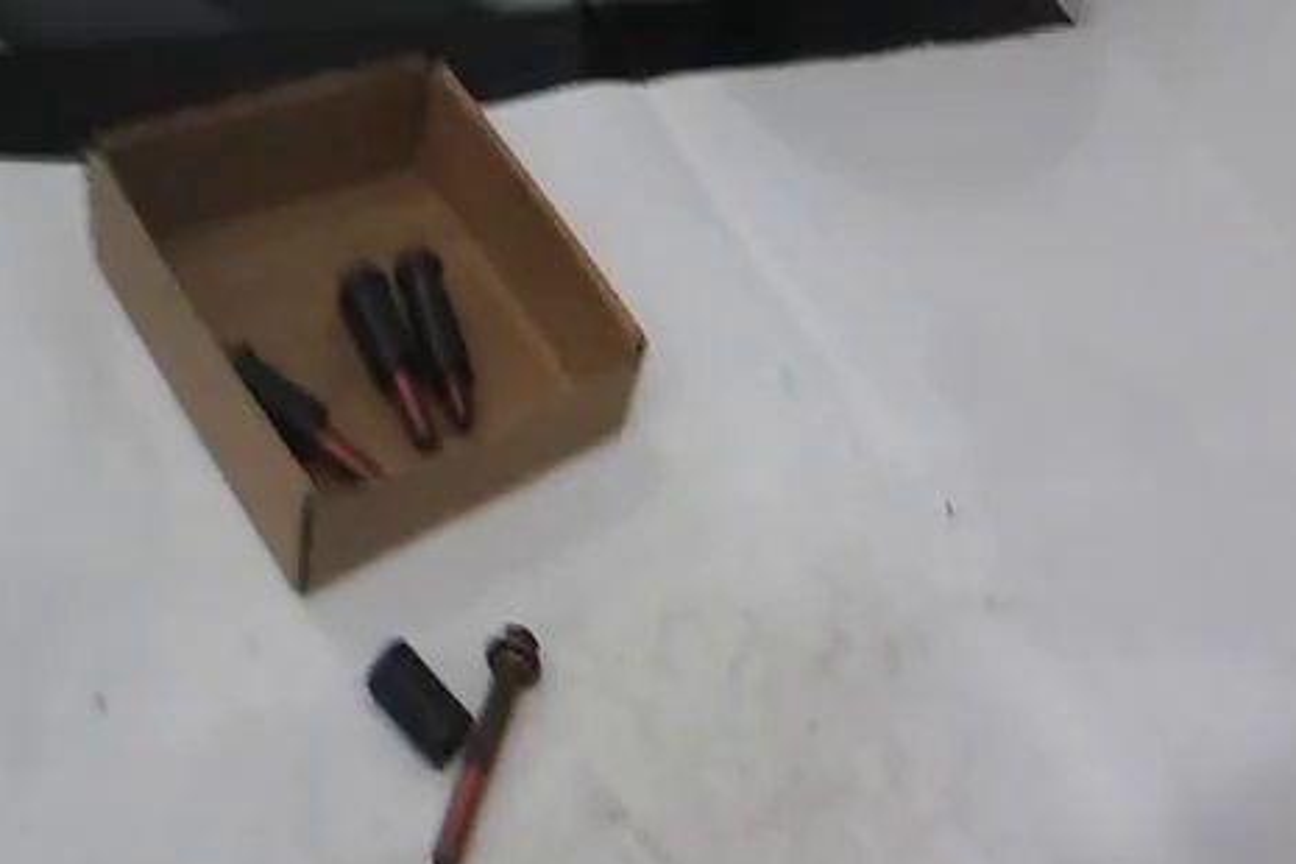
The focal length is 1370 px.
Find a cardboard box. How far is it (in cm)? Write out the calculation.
Pixel: (238, 207)
Endpoints: (251, 98), (487, 496)
Size in the image = sqrt((487 - 251)^2 + (496 - 98)^2) = 463 px
Real size: about 14.4 cm
Depth = focal length * real size / size in the image = 1370 * 14.4 / 463 = 42.6 cm
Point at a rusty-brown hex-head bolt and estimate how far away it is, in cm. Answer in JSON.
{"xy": [511, 656], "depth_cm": 40.3}
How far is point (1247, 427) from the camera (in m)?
0.58
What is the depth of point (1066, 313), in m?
0.58
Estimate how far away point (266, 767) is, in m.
0.38
